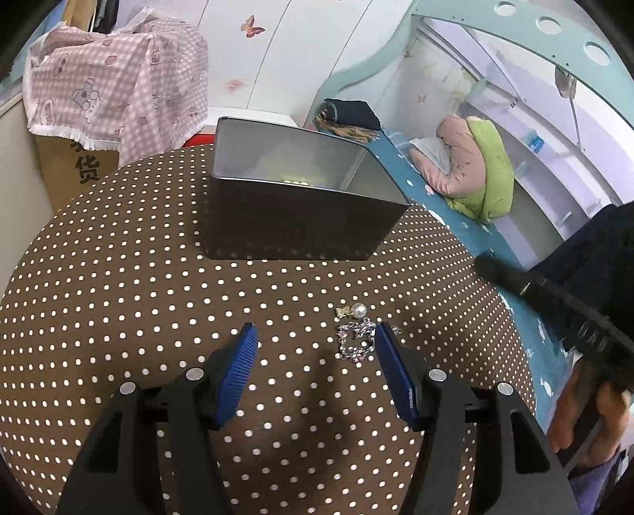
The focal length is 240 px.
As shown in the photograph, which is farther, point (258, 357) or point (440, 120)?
point (440, 120)

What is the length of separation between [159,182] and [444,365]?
308 mm

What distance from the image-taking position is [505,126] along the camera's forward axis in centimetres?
117.8

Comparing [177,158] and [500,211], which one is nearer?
[177,158]

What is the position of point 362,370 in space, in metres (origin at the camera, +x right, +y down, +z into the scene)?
(0.031, 0.071, 0.153)

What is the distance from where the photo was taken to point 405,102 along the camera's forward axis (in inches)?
54.52

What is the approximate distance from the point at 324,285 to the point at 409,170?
4.502 feet

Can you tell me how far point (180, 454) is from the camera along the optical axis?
41 millimetres

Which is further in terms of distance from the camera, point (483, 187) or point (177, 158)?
point (483, 187)

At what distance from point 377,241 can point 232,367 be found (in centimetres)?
15.7

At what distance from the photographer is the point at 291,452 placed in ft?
0.348

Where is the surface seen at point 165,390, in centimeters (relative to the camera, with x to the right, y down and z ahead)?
(-5.2, 4.3, 6.4)

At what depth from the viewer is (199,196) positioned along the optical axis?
196mm

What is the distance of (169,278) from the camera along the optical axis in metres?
0.142

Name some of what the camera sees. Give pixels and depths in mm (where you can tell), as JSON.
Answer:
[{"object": "brown polka-dot round table", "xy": [119, 284], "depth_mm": 123}, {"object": "grey metal tin", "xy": [301, 216], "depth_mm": 154}, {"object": "cardboard box", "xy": [66, 164]}, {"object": "pearl", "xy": [358, 311], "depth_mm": 182}]

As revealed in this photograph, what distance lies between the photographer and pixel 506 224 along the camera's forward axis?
53.15 inches

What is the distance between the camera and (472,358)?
0.195 meters

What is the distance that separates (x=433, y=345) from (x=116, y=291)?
9.74 inches
